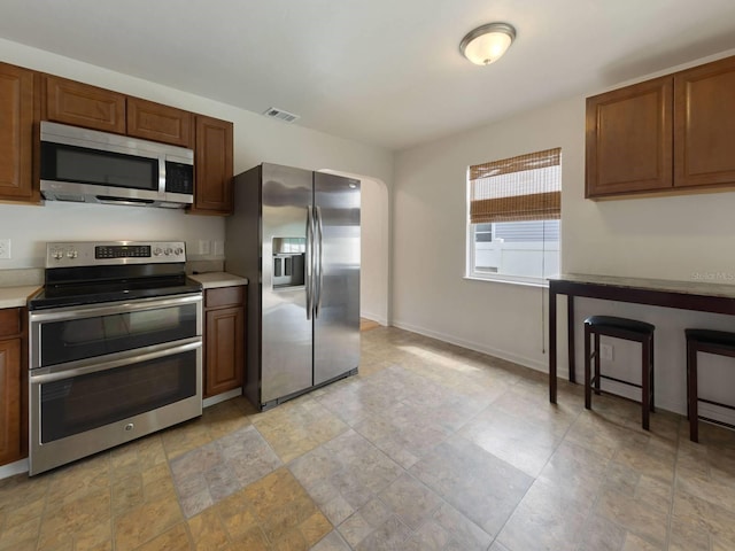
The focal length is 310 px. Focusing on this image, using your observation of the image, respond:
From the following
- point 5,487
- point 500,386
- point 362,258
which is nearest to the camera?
point 5,487

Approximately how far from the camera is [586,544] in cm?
130

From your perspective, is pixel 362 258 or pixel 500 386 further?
pixel 362 258

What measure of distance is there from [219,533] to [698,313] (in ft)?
10.7

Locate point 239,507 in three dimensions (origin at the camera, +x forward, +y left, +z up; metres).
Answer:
(1.49, 0.61, -1.11)

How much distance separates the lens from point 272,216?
2.29 meters

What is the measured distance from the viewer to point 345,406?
2398mm

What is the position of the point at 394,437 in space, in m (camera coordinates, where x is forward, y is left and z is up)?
(2.02, -0.17, -1.05)

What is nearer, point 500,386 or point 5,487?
point 5,487

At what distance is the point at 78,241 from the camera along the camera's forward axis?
2.16 meters

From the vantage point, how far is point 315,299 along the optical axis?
2572 mm

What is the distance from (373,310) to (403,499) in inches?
141

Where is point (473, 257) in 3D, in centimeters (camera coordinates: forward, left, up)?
(365, -124, 21)

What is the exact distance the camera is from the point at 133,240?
241 centimetres

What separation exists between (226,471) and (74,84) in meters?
2.54

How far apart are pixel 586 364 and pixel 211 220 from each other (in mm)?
3258

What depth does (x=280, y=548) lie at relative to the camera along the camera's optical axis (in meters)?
1.29

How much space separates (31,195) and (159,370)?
50.7 inches

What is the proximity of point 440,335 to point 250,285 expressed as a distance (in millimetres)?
2488

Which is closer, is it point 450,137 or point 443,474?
point 443,474

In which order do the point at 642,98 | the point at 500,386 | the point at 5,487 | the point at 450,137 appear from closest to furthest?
1. the point at 5,487
2. the point at 642,98
3. the point at 500,386
4. the point at 450,137

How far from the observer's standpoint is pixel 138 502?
152 centimetres

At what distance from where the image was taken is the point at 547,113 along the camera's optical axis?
290 cm
